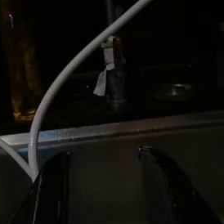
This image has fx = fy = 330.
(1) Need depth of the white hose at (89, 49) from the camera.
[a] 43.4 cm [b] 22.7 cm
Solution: a
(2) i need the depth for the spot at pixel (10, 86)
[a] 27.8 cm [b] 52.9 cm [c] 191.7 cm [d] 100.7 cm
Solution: b
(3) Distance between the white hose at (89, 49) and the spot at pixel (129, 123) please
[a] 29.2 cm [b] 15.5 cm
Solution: b
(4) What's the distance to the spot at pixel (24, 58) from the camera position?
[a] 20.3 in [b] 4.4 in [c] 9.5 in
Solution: a
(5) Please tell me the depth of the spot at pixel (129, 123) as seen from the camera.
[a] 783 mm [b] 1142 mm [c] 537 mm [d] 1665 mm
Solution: c
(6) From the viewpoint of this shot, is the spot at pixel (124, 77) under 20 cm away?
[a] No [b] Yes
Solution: a
